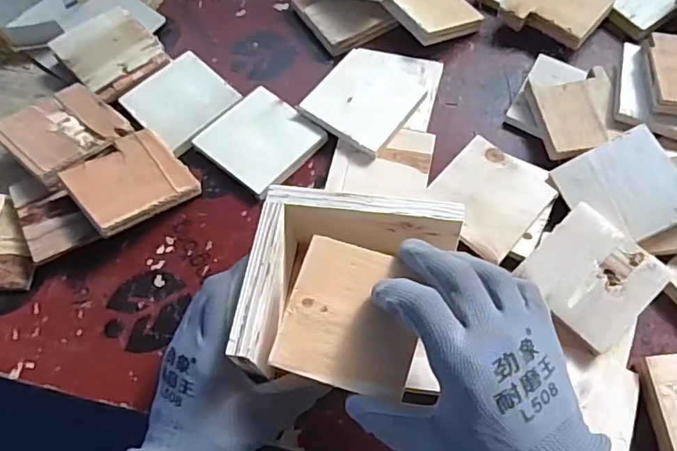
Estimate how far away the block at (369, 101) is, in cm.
52.1
